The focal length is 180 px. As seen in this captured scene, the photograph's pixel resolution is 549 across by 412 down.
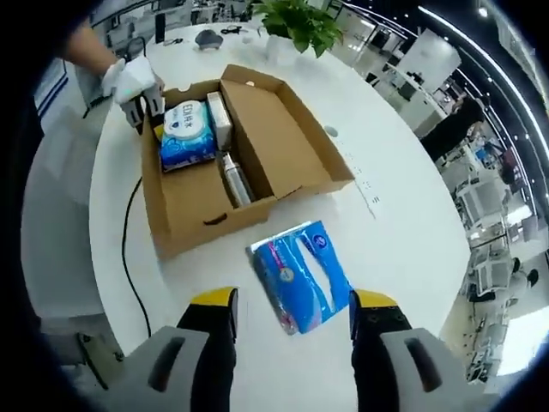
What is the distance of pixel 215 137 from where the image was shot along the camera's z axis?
0.283m

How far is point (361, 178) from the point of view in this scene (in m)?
0.403

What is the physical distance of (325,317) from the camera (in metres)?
0.201

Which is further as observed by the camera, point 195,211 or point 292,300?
point 195,211

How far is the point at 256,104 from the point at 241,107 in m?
0.051

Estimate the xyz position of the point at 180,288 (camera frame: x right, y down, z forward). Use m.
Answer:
(-0.157, 0.114, 0.209)

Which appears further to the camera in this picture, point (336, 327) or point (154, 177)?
point (336, 327)

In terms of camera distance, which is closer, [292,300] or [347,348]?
[292,300]

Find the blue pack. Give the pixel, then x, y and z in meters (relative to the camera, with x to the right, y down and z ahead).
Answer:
(300, 275), at (0.014, 0.079, 0.209)

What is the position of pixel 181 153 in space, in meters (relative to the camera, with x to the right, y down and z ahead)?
(-0.172, -0.090, 0.241)

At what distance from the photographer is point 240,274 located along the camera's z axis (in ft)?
0.813

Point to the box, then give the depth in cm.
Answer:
(257, 129), 25.6 cm

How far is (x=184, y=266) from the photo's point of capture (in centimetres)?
22.4

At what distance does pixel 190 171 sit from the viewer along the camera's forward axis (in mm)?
278

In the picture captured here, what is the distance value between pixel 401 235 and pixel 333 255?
25.9 centimetres

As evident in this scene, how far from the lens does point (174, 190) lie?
0.257 metres

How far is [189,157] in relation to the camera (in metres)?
0.256

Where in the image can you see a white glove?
[130, 79]

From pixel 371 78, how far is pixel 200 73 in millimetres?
3669

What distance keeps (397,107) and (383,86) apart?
0.835m
